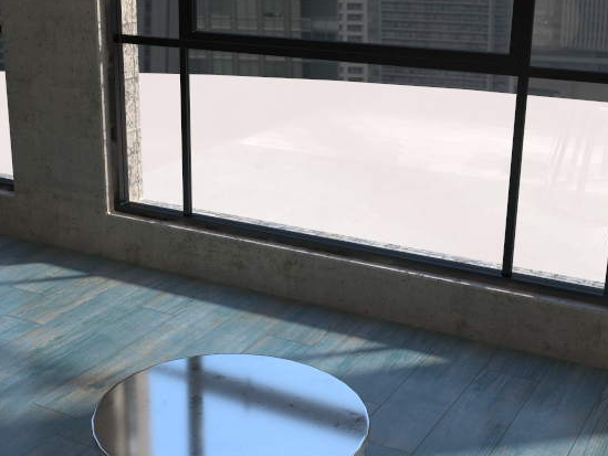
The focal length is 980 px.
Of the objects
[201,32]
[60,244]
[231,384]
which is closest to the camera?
[231,384]

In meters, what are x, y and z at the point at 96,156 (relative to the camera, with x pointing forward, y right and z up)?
(3.52, -0.75, 0.26)

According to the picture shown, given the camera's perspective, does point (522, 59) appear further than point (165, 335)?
No

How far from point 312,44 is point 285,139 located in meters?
0.33

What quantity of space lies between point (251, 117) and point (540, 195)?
971 millimetres

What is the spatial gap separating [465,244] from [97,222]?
139 cm

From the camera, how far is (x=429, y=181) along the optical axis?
302 centimetres

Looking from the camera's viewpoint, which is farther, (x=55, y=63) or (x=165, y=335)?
(x=55, y=63)

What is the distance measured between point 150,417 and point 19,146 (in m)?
2.37

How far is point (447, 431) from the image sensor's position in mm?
2496

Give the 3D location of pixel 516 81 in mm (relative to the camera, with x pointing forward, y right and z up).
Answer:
(2810, 597, 415)

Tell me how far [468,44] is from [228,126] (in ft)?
2.88

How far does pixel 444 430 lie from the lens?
2501 millimetres

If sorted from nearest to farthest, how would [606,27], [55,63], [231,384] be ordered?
[231,384] → [606,27] → [55,63]

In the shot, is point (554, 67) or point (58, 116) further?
point (58, 116)

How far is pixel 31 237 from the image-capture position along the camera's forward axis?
3.80 metres

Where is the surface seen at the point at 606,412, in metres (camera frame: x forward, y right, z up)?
(2.61, 0.78, -0.48)

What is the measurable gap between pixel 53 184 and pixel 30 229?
0.80 feet

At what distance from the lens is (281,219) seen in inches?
130

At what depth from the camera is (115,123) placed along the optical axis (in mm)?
3496

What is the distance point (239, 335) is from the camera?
301cm

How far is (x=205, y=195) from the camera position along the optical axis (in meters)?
3.43

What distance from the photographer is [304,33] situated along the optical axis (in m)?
3.08
